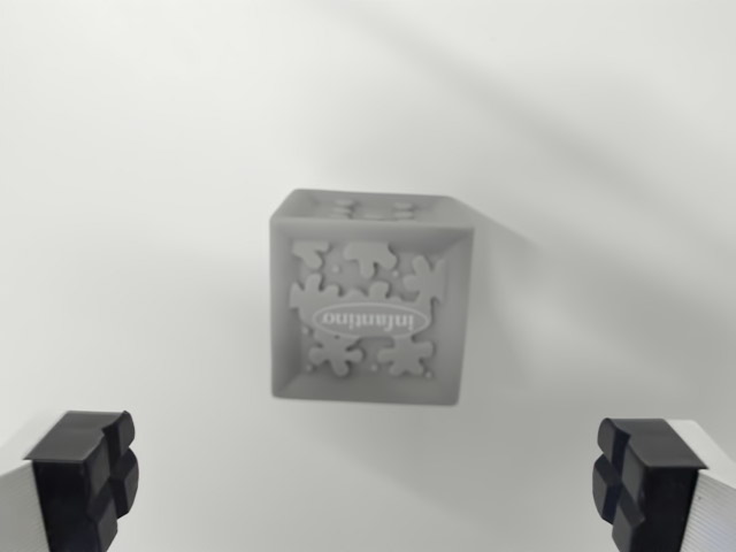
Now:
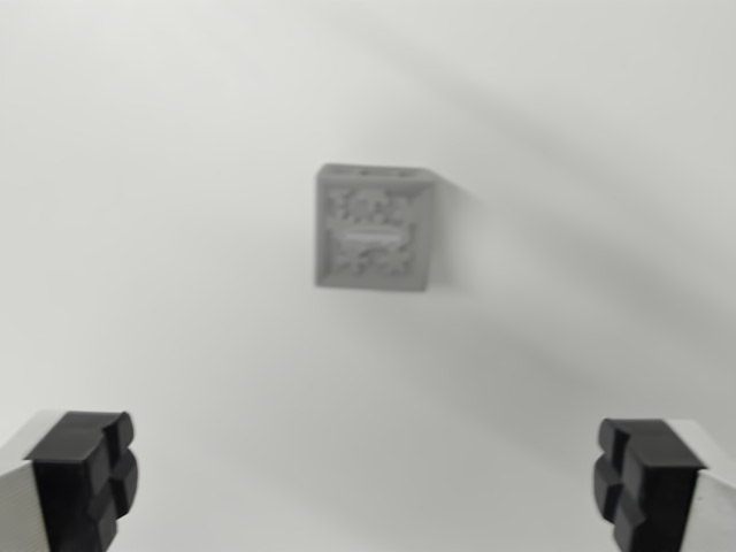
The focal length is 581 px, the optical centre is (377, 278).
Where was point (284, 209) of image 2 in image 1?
[233, 260]
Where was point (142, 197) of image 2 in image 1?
[12, 243]
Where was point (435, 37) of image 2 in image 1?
out of view
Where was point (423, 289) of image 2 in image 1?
[455, 401]
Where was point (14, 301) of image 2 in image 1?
out of view
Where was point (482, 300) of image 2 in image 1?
[531, 390]
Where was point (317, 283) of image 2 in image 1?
[277, 392]
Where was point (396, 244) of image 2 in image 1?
[407, 329]
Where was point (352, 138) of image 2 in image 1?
[335, 152]
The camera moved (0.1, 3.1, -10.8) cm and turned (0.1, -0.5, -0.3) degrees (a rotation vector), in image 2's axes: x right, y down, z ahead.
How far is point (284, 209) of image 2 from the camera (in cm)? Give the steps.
Same point in image 1: (233, 260)
Lens distortion: small
With the camera's turn undone = (233, 260) rotated by (-0.1, 0.5, 0.3) degrees = (238, 260)
Disparity in y = 260 - 209 = 51 px
Pixels from centre = 260 - 278 = -18 px
Depth = (focal length * move down - pixels from centre * move ahead) / disparity = (581 * 3.1 - (-18) * (-10.8)) / 51 = (1801.1 - 194.4) / 51 = 1606.7 / 51 = 31.5 cm
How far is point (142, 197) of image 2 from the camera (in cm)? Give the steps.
Same point in image 1: (12, 243)
Lens distortion: small
With the camera's turn undone = (12, 243) rotated by (-0.1, 0.5, 0.3) degrees = (19, 242)
Disparity in x = 19 - 142 = -123 px
Pixels from centre = 19 - 377 = -358 px
Depth = (focal length * move right - pixels from centre * move ahead) / disparity = (581 * 0.1 - (-358) * (-10.8)) / (-123) = (58.1 - 3866.4) / (-123) = -3808.3 / (-123) = 31.0 cm
